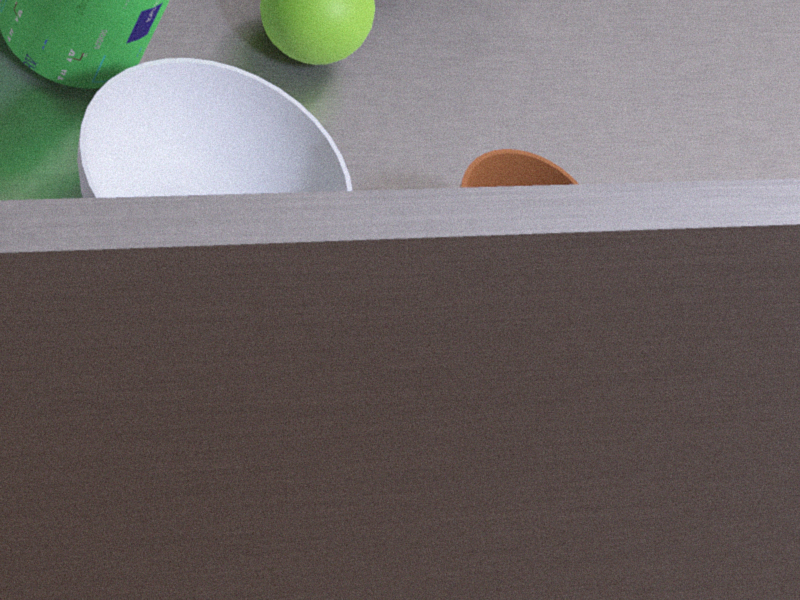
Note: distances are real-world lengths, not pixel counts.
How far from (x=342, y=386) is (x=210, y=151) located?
72.8cm

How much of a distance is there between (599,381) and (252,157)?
2.245 ft

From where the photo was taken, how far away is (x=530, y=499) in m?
1.230

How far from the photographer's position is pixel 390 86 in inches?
75.98

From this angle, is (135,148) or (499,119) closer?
(135,148)

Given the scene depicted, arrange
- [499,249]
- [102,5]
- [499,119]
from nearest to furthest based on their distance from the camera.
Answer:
[499,249] → [102,5] → [499,119]

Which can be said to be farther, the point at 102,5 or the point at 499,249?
the point at 102,5

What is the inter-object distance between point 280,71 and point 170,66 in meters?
0.127

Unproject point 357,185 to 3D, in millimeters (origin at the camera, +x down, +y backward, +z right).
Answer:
(-68, -1870, -25)

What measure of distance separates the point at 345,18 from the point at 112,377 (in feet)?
2.766

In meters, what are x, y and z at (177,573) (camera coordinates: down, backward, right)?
(0.103, -1.189, -0.084)

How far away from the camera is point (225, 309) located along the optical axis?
1040 mm

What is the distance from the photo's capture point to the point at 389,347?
1096mm

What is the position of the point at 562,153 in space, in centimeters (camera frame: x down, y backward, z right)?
(-9.0, -195.2, 10.0)

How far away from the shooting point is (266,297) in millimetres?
1042

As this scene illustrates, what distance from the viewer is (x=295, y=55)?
1888 millimetres

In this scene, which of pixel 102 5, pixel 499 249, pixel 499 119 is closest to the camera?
pixel 499 249

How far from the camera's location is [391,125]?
191.1cm

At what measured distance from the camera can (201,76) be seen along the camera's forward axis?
1.803m

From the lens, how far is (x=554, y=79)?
1.989 metres

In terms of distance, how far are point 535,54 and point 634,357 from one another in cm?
85.5

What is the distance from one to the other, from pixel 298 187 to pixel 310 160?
0.056 feet
